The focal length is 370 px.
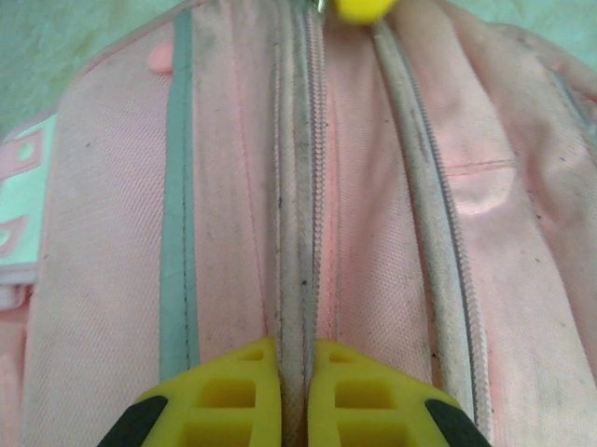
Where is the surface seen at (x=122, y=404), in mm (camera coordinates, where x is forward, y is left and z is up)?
(134, 62, -66)

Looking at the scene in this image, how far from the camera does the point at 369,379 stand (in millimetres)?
72

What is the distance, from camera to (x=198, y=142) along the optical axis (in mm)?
151

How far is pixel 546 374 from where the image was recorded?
0.372ft

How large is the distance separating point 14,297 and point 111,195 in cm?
8.3

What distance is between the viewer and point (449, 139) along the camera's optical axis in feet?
0.427

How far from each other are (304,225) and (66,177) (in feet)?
0.487

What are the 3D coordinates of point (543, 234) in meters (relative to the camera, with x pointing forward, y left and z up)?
(0.131, -0.090, -0.003)

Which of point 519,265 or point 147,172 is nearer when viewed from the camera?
point 519,265

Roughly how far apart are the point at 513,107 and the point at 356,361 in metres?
0.124

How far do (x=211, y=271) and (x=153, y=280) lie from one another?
2.7 cm

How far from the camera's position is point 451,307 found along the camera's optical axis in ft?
0.339

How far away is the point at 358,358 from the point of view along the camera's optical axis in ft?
0.263

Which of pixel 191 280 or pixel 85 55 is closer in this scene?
pixel 191 280

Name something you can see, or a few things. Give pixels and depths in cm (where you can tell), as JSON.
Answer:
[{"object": "grey-green trim band", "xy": [178, 234]}, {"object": "zip", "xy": [297, 234], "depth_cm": 9.3}]

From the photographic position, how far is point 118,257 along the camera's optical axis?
0.152m

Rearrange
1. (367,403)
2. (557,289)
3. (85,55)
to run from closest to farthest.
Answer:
(367,403), (557,289), (85,55)

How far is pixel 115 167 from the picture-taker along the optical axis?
16.8cm
